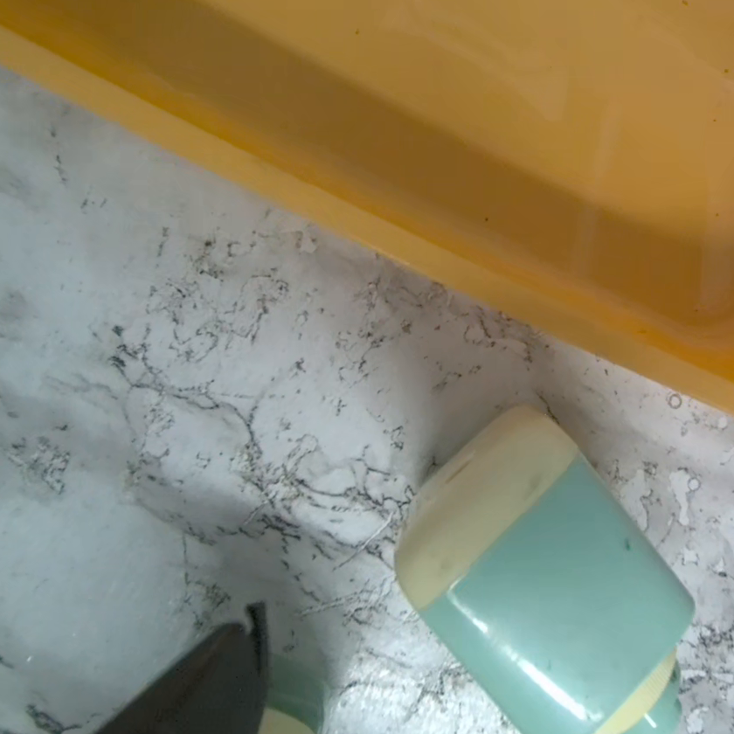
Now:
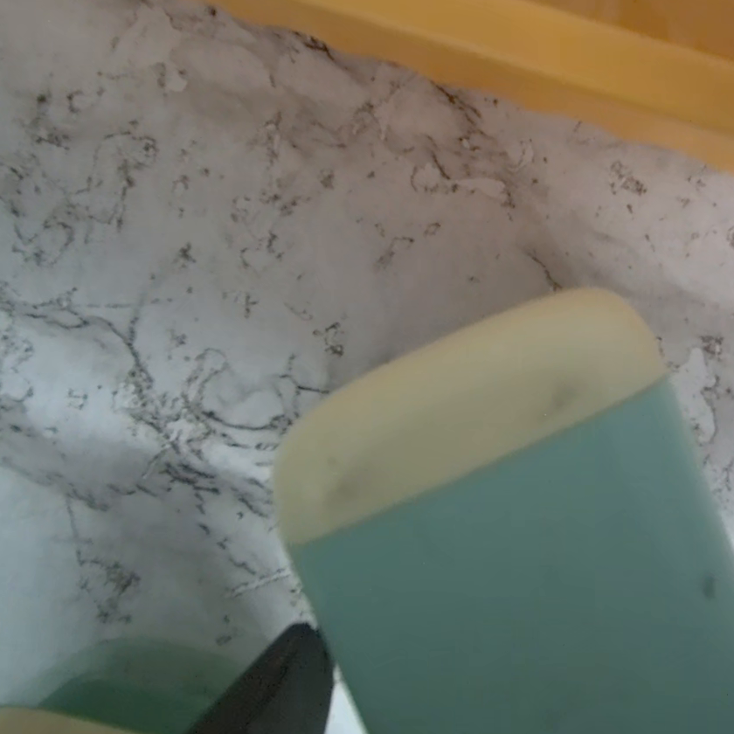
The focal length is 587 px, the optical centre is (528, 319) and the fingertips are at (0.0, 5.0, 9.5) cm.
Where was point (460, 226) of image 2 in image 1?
[493, 370]
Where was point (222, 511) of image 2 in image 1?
[300, 553]
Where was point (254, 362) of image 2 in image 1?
[339, 447]
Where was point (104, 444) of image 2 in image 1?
[218, 496]
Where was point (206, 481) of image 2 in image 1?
[291, 530]
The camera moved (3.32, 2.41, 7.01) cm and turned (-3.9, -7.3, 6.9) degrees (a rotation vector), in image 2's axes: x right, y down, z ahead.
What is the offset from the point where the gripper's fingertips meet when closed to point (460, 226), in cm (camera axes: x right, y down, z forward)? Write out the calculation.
Match in image 1: (493, 370)
Lens distortion: small
Without the rotation = (493, 370) rotated by (3.9, 7.3, -6.9) degrees = (572, 329)
Shift in x = 572 − 460 = 112 px
Pixels from centre = 572 − 528 = 44 px
Depth = (focal length × move right − pixels from centre × move ahead) / shift = (587 × 3.32 − 44 × 7.01) / 112 = (1948.84 − 308.44) / 112 = 1640.4 / 112 = 14.6 cm
Right of the camera = (x − centre x) × depth / focal length = (460 − 528) × 14.6 / 587 = -1.7 cm
Down from the camera = (y − centre y) × depth / focal length = (226 − 319) × 14.6 / 587 = -2.3 cm
Offset = (right, down, depth) − fingertips = (-1.7, -2.3, 14.6) − (0.0, 5.0, 9.5) = (-1.7, -7.3, 5.1) cm
Would the fingertips close on that exact spot? no
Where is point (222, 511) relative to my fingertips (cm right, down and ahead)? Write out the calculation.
Match in image 1: (300, 553)
Lens distortion: small
Without the rotation = (300, 553) rotated by (3.9, 7.3, -6.9) degrees = (412, 520)
Shift in x = 412 − 222 = 190 px
Pixels from centre = 412 − 528 = -116 px
Depth = (focal length × move right − pixels from centre × move ahead) / shift = (587 × 3.32 − (-116) × 7.01) / 190 = (1948.84 − (-813.16)) / 190 = 2762 / 190 = 14.5 cm
Right of the camera ≈ -7.6 cm
Down from the camera ≈ 4.4 cm
Offset = (right, down, depth) − fingertips = (-7.6, 4.4, 14.5) − (0.0, 5.0, 9.5) = (-7.6, -0.6, 5.0) cm
Would the fingertips close on that exact spot? no
